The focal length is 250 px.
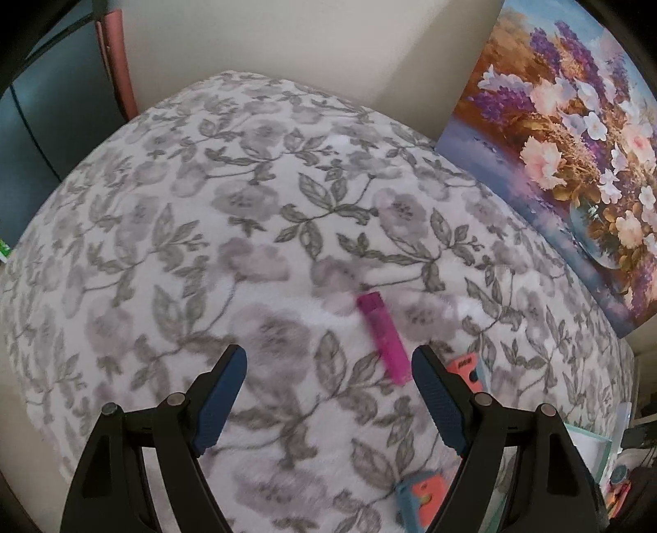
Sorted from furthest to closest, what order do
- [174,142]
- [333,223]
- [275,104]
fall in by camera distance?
[275,104], [174,142], [333,223]

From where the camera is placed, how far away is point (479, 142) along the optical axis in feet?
0.900

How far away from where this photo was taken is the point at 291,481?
0.149 meters

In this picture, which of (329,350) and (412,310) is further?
(412,310)

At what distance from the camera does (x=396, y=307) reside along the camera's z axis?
216 millimetres

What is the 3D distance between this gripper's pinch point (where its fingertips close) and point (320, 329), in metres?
0.071

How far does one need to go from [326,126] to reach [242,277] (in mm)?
255

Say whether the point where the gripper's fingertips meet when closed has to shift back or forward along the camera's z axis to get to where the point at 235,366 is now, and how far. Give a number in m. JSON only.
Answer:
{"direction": "back", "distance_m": 0.033}

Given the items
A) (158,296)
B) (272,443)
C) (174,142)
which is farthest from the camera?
(174,142)

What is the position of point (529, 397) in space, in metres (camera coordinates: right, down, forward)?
(0.227, 0.130, 0.192)

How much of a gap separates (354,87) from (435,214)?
0.310 meters

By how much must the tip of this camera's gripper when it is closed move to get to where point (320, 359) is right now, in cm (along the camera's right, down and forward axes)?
(-0.5, 2.6, 6.1)

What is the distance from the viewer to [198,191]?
242 millimetres

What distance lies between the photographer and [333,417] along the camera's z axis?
6.88 inches

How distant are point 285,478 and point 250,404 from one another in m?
0.067

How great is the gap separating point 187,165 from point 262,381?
10.49 inches

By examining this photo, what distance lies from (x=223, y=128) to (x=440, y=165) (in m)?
0.319

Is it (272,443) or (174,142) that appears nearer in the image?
(272,443)

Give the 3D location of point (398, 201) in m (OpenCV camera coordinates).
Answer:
(0.080, -0.092, 0.269)

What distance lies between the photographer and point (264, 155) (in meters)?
0.274

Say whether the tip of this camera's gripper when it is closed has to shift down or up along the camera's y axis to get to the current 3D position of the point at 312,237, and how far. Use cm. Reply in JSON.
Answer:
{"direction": "up", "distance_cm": 7.6}

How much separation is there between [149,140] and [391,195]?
0.376 metres

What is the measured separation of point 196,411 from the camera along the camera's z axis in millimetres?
65

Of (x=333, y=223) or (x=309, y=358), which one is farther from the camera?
(x=333, y=223)

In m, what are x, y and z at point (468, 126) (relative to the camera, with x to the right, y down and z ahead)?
(0.201, -0.222, 0.268)

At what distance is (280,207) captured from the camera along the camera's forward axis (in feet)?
0.802

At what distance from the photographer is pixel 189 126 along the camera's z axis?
0.292 m
